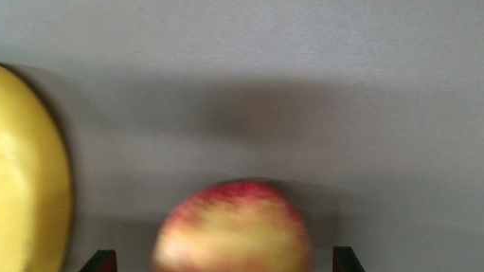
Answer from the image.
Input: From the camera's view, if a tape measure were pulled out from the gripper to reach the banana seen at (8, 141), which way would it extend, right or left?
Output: Left.
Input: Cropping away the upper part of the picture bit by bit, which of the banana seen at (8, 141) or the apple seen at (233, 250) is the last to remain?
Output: The apple.
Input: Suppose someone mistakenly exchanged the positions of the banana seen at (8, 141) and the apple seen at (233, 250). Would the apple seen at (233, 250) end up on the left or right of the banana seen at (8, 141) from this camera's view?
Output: Left.
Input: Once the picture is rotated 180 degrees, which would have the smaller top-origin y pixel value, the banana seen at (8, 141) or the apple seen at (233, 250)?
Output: The apple.
